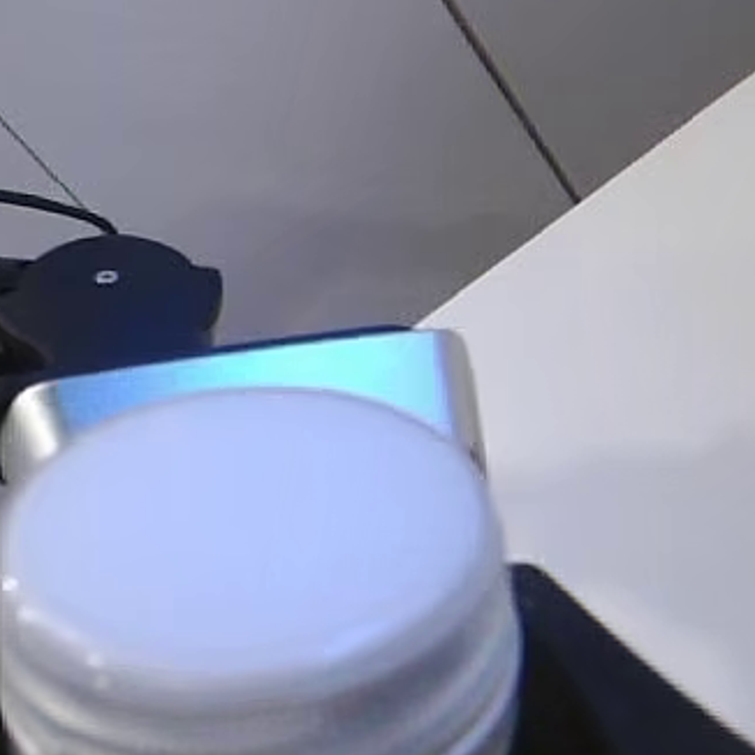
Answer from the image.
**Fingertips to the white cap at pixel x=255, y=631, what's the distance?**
4.3cm

